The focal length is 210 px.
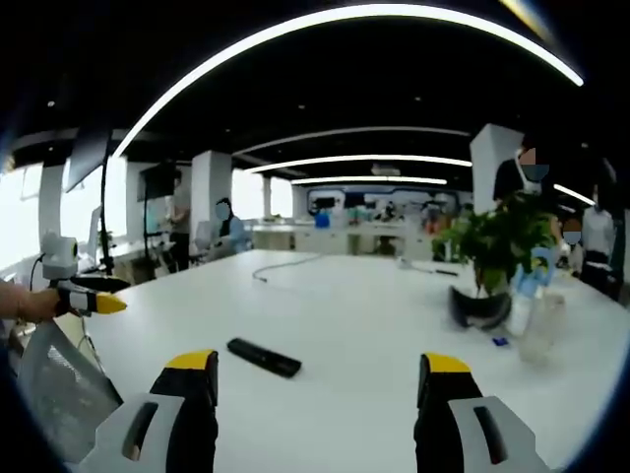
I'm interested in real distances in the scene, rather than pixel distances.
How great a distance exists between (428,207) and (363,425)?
11.701 ft

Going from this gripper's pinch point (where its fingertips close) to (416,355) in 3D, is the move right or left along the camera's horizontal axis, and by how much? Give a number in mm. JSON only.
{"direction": "right", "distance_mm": 174}

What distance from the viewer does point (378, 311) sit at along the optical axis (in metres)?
0.505

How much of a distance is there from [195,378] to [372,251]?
4550 mm

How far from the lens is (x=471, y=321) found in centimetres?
37.3

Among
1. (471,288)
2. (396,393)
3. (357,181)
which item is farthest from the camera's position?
(357,181)

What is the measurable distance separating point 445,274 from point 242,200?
5036 millimetres

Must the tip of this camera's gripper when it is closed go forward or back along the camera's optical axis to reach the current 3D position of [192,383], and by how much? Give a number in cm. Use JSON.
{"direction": "back", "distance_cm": 6.3}

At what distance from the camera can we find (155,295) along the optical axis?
0.555 meters

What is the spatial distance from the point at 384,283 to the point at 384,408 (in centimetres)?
53.8

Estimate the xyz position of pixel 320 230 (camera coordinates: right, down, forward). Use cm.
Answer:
(6.5, -37.7, 328.1)

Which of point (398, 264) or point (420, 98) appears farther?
point (420, 98)

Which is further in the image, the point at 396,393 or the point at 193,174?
the point at 193,174

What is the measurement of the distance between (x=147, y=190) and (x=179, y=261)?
0.948m

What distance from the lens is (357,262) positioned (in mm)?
1036

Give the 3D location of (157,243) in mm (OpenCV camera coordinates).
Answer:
(-1733, -111, 1786)

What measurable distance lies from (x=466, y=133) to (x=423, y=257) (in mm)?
2516

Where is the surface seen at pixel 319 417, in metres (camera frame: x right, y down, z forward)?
(0.004, 0.210, 0.209)

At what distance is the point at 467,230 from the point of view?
45.9 centimetres

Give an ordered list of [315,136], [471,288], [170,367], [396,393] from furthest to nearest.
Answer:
1. [315,136]
2. [471,288]
3. [396,393]
4. [170,367]

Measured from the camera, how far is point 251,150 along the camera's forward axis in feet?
12.468

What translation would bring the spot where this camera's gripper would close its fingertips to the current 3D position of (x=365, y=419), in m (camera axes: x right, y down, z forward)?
(0.052, 0.156, 0.072)

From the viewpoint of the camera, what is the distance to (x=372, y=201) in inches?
202.01

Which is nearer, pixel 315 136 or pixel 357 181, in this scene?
pixel 315 136

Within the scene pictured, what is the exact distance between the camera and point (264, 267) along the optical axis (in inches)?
37.31

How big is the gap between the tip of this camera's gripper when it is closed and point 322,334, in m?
0.308

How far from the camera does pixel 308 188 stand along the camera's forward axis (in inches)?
214.14
